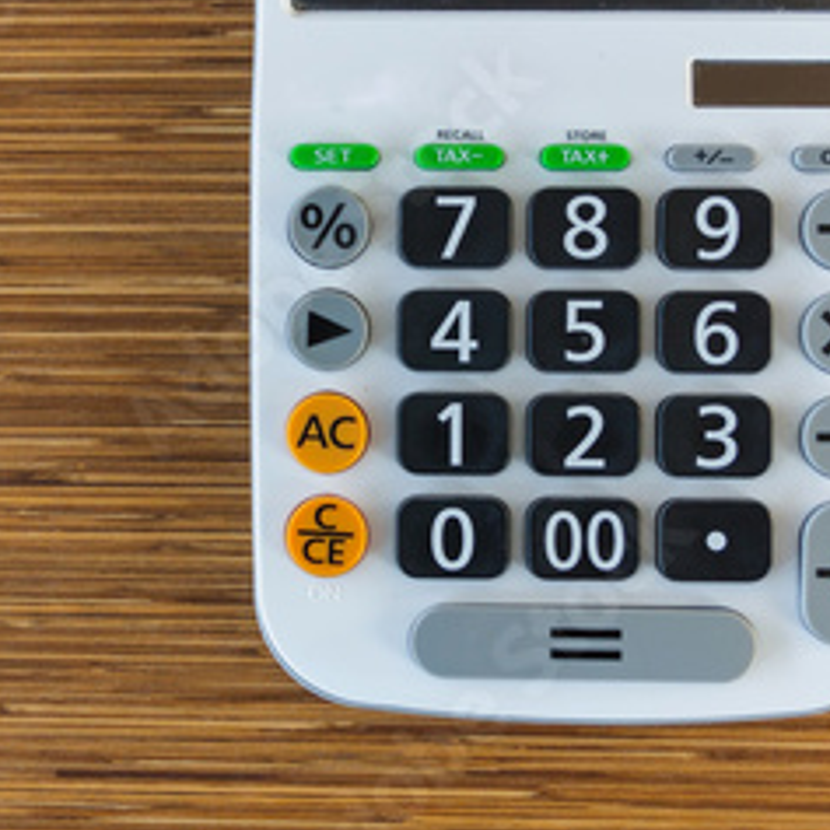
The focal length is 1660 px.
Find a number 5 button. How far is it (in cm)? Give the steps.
Position in the image: (583, 330)
Edge pixels: (530, 330), (635, 334)
Size in the image = sqrt((635 - 530)^2 + (334 - 330)^2) = 105 px
Physical size: about 1.9 cm
Depth = focal length * physical size / size in the image = 1660 * 1.9 / 105 = 30.0 cm
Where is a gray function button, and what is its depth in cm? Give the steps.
Position in the image: (583, 642)
Edge pixels: (415, 642), (751, 646)
Size in the image = sqrt((751 - 415)^2 + (646 - 642)^2) = 336 px
Physical size: about 6.2 cm
Depth = focal length * physical size / size in the image = 1660 * 6.2 / 336 = 30.6 cm
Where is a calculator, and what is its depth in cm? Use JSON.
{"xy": [590, 236], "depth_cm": 30.5}
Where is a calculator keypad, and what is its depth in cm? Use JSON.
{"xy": [597, 411], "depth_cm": 30.4}
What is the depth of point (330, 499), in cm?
30.6
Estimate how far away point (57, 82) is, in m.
0.329
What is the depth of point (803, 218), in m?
0.304
